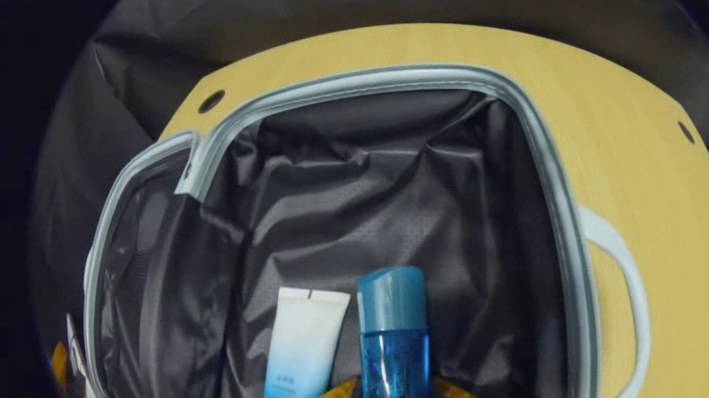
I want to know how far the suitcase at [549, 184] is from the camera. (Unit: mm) 121
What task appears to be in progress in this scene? Packing or unpacking toiletries
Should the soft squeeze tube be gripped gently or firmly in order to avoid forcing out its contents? Gently
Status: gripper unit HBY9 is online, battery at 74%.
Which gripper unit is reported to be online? HBY9
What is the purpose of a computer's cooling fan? It moves air to carry heat away from the components.
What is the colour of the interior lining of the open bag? Dark grey
